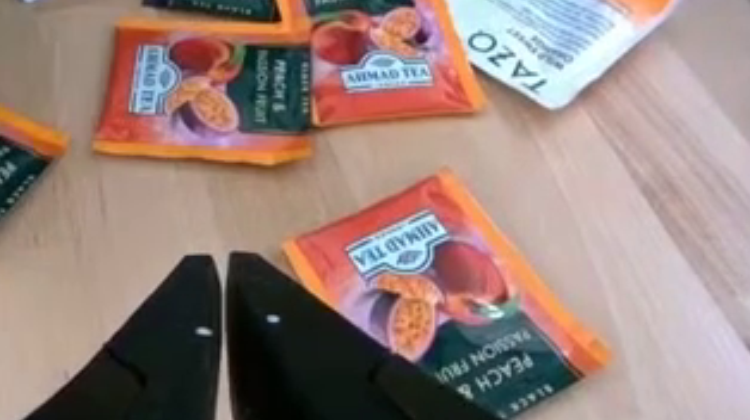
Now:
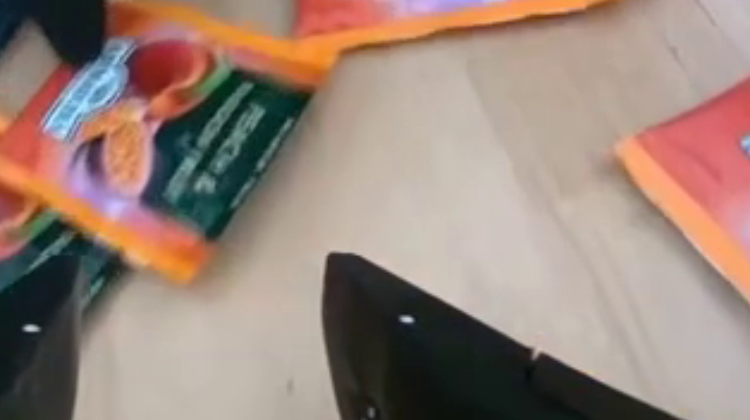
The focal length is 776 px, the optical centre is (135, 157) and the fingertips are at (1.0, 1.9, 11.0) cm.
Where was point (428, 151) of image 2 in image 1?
[176, 228]
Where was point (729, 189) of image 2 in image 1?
[336, 273]
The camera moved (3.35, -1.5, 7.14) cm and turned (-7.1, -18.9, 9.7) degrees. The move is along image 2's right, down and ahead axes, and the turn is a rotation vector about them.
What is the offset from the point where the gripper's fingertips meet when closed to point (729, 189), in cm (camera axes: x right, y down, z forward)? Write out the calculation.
Match in image 1: (336, 273)
Lens distortion: too large to triangulate
Depth by eye ≈ 13.7 cm
Right of the camera = (x − centre x) × depth ÷ focal length = (729 − 135) × 13.7 ÷ 776 = 10.5 cm
Down from the camera = (y − centre y) × depth ÷ focal length = (189 − 157) × 13.7 ÷ 776 = 0.6 cm
From the fingertips = (right, down, depth) − fingertips = (10.5, 0.6, 13.7) − (1.0, 1.9, 11.0) = (9.5, -1.3, 2.7) cm
Is that point where the fingertips would close? no
